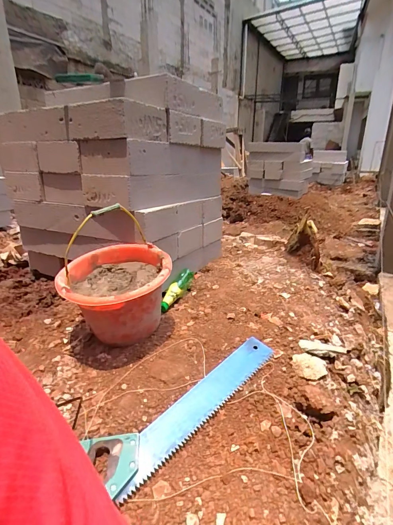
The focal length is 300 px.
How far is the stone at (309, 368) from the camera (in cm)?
71.8
